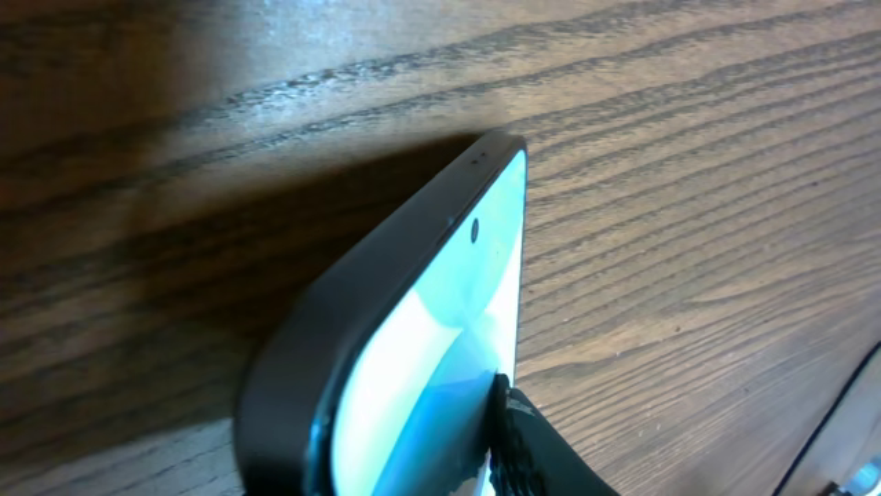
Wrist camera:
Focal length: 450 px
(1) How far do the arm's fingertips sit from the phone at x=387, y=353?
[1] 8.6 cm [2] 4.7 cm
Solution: [2] 4.7 cm
